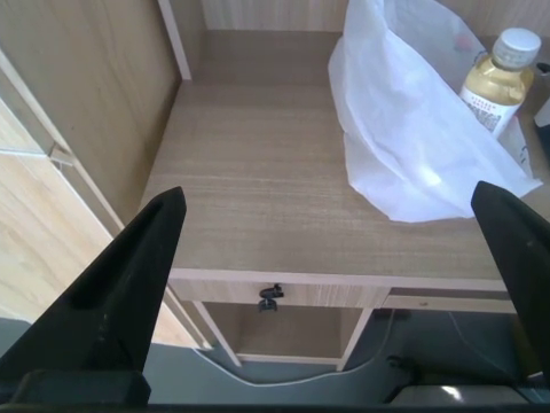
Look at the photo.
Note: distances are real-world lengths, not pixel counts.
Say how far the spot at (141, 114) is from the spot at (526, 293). 53.0cm.
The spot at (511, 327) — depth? 107.3cm.
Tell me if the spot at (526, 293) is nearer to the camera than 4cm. No.
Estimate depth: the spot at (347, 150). 50.3cm.
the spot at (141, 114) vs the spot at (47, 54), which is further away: The spot at (141, 114).
